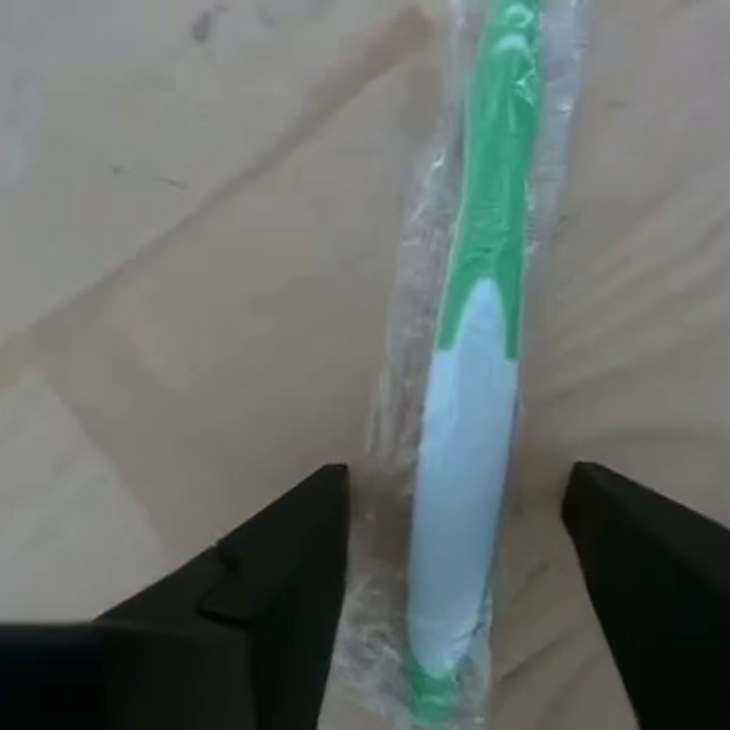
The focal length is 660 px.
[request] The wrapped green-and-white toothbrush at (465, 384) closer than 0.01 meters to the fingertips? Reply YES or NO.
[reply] NO
